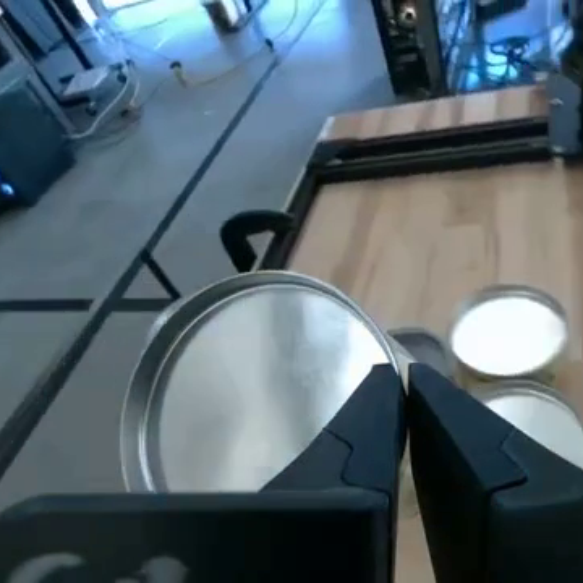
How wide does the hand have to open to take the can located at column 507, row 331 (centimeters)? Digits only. 6.4
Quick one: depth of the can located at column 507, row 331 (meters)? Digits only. 0.297
